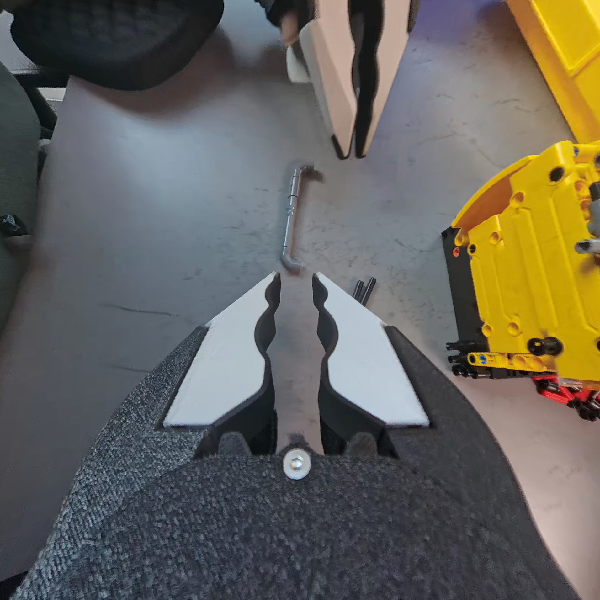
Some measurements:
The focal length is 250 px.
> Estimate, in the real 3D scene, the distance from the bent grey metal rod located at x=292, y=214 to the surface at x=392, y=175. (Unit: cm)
8.9 centimetres
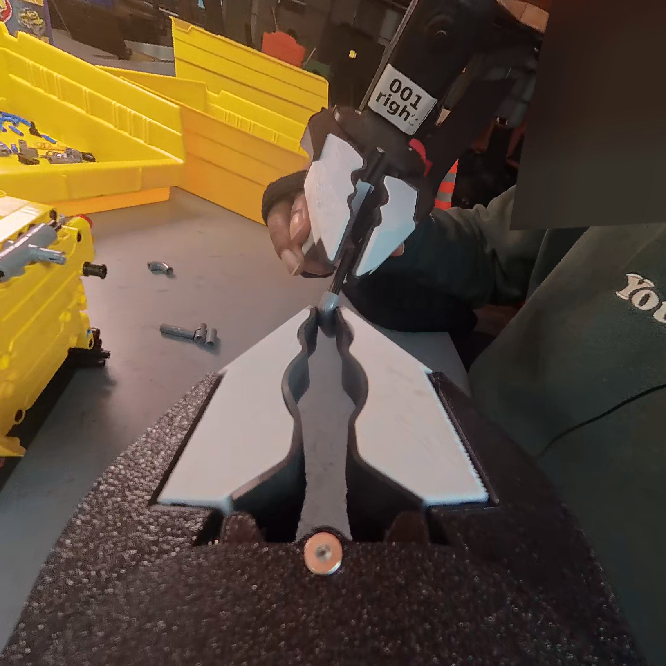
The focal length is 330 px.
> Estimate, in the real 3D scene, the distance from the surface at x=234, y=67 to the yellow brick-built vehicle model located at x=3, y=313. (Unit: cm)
70.0 centimetres
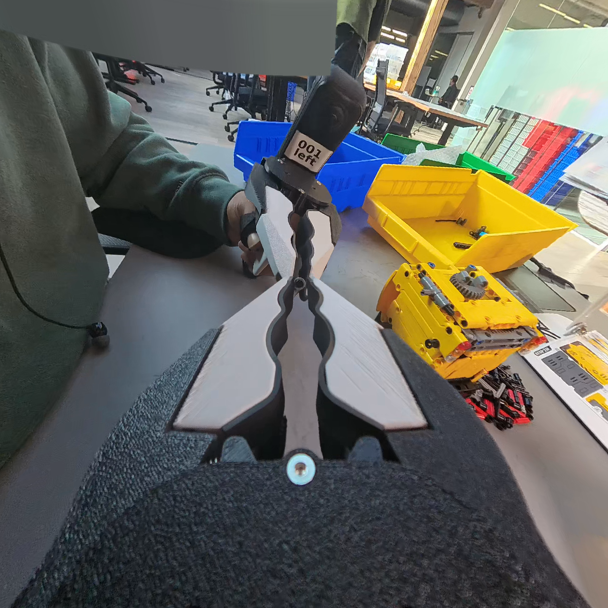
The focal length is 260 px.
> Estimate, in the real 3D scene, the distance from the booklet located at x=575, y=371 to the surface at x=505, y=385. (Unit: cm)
11.1 centimetres
